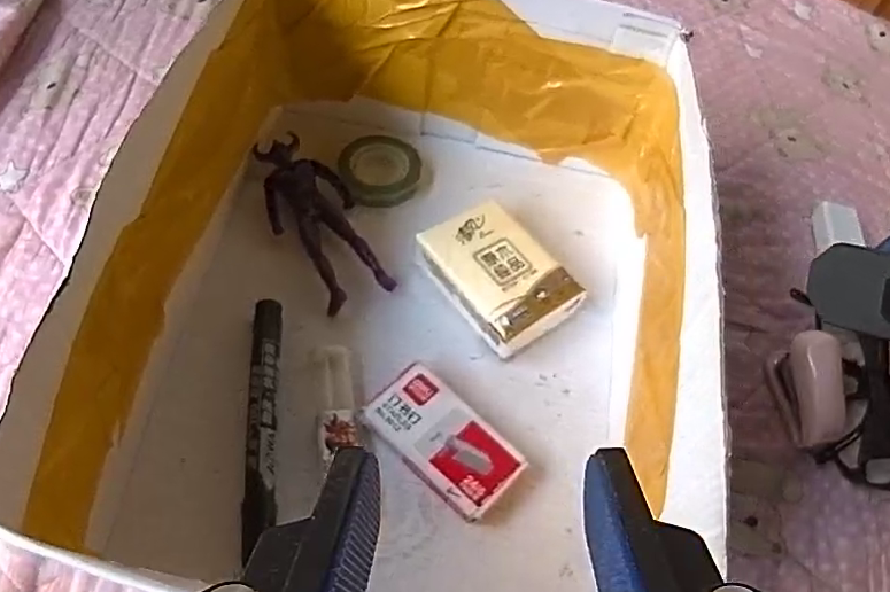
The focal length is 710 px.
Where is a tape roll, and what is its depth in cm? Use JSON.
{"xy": [384, 170], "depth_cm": 40.2}
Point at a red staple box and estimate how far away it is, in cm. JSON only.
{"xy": [447, 439], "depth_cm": 30.5}
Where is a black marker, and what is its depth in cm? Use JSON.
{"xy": [263, 414], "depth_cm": 30.1}
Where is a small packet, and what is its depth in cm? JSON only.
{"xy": [338, 409], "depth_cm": 31.8}
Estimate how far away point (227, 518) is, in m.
0.29
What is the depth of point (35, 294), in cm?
33.0
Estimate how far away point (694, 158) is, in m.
0.29
